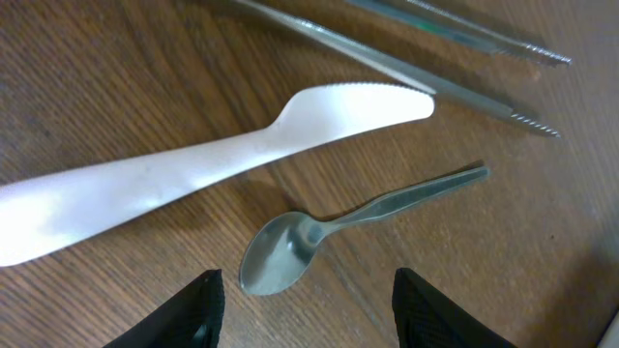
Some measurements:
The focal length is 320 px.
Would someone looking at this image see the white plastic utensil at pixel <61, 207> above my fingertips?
Yes

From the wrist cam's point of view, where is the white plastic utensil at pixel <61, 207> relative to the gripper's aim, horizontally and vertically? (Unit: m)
Left: 0.076 meters, up: 0.021 meters

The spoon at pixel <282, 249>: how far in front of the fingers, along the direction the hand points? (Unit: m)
0.027 meters

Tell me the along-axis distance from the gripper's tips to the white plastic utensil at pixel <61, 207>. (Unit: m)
0.011 meters

